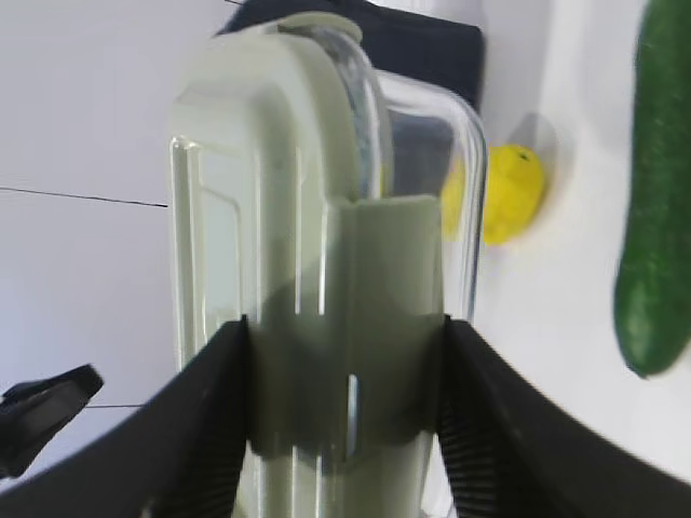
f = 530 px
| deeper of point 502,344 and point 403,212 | point 502,344 |
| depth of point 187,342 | 6.2 in |
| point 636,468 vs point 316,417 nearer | point 636,468 |
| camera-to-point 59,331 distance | 31.0 in |
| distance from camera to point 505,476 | 2.8 in |
